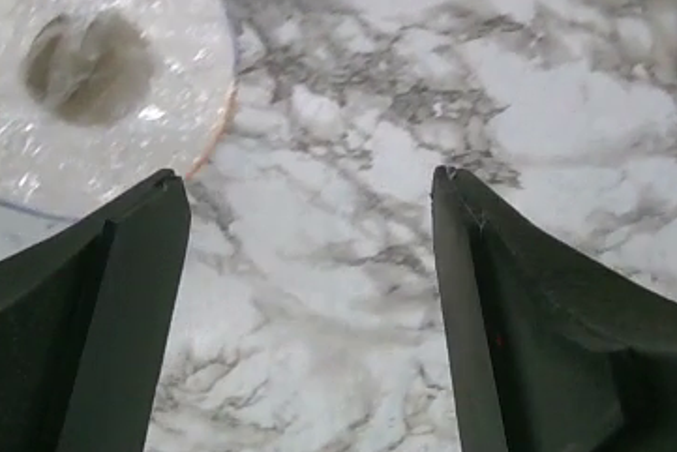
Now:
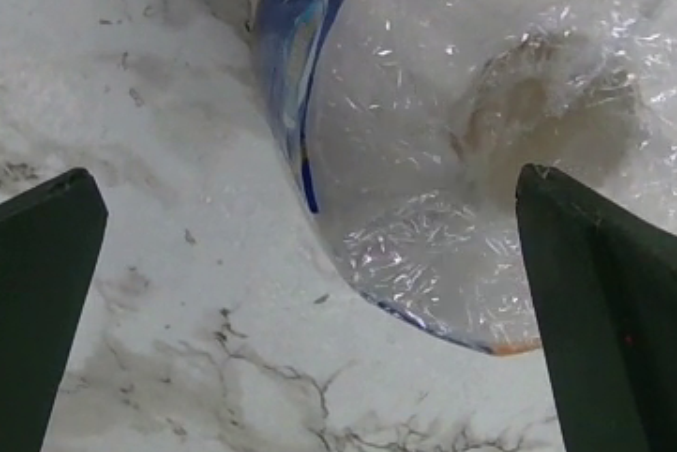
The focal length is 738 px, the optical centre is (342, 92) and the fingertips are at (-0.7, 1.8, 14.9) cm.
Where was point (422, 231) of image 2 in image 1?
[22, 149]
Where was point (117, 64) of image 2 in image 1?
out of view
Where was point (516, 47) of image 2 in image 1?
[50, 23]
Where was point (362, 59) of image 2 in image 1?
out of view
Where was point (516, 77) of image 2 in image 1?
[47, 38]
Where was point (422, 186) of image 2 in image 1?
[10, 118]
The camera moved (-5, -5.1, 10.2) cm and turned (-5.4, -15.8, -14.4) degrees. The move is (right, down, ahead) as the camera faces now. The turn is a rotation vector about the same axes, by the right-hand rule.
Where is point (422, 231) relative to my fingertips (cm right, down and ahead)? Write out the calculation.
Same point in image 1: (22, 149)
Lens distortion: small
With the camera's turn undone = (22, 149) rotated by (5.4, 15.8, 14.4) degrees = (246, 27)
Parallax in y = 27 - 231 = -204 px
Pixels from centre = 27 - 92 = -65 px
Depth = (focal length * move down - pixels from centre * move ahead) / parallax = (738 * (-5.1) - (-65) * 10.2) / (-204) = (-3763.8 - (-663)) / (-204) = -3100.8 / (-204) = 15.2 cm
Right of the camera = (x - centre x) * depth / focal length = (422 - 342) * 15.2 / 738 = 1.6 cm
Down from the camera = (y - centre y) * depth / focal length = (231 - 92) * 15.2 / 738 = 2.9 cm
Offset = (right, down, depth) - fingertips = (1.6, 2.9, 15.2) - (-0.7, 1.8, 14.9) = (2.3, 1.1, 0.3) cm
Between the fingers? maybe
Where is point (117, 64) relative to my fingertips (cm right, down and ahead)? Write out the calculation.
Same point in image 1: out of view, so can't triangulate
Estimated depth: about 23.6 cm
Right of the camera = (x - centre x) * depth / focal length = (117 - 342) * 23.6 / 738 = -7.2 cm
Down from the camera = (y - centre y) * depth / focal length = (64 - 92) * 23.6 / 738 = -0.9 cm
Offset = (right, down, depth) - fingertips = (-7.2, -0.9, 23.6) - (-0.7, 1.8, 14.9) = (-6.5, -2.7, 8.7) cm
Between the fingers? no
